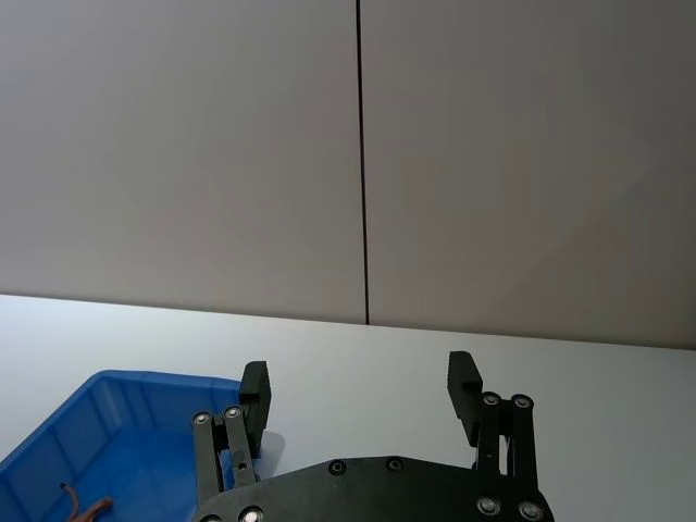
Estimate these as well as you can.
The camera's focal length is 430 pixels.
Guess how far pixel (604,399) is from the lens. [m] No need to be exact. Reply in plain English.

It's 0.45 meters away.

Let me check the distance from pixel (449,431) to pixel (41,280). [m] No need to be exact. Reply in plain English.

They're about 0.69 meters apart.

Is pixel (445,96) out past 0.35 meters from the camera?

yes

